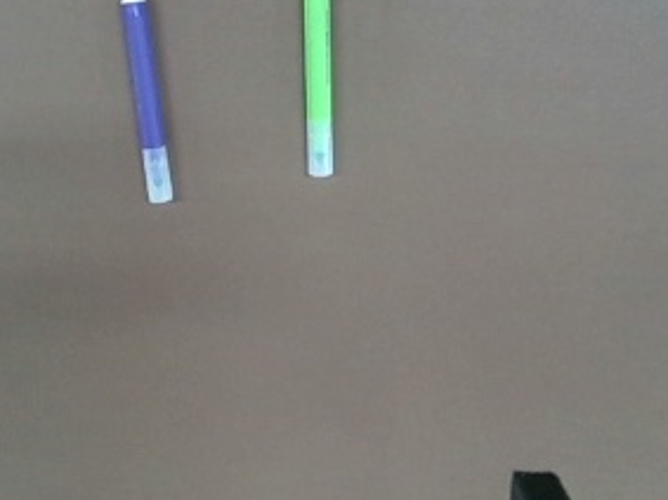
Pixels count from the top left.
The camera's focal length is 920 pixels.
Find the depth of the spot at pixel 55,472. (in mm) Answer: approximately 643 millimetres
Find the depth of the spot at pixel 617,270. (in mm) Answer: approximately 599 millimetres
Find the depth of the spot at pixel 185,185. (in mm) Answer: approximately 582 millimetres
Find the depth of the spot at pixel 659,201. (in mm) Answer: approximately 586 millimetres
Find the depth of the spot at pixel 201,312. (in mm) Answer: approximately 608 millimetres
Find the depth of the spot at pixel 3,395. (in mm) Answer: approximately 625 millimetres
